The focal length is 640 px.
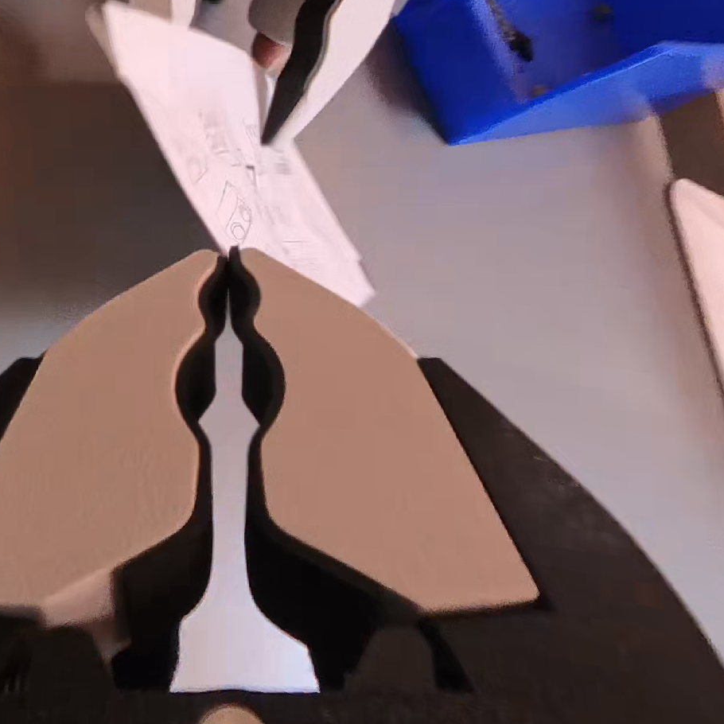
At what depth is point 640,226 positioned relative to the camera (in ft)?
1.515

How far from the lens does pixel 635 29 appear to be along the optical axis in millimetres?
507

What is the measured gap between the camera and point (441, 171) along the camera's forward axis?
0.328 metres

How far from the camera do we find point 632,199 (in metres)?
0.466

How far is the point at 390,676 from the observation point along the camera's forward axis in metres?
0.062

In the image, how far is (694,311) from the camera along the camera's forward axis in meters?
0.476

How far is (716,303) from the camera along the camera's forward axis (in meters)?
0.492
